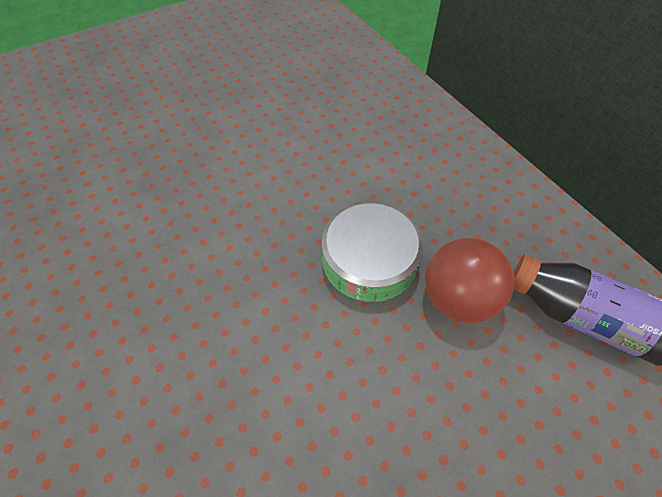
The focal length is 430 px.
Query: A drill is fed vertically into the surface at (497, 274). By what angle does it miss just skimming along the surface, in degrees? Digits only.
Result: 61
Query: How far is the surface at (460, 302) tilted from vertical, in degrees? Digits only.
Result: 25
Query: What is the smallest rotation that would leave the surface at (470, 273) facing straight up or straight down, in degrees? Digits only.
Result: 25
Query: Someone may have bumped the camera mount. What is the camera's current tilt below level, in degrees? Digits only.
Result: 57
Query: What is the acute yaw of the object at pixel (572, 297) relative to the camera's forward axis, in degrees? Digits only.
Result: 60
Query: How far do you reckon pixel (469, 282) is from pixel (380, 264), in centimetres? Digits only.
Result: 7
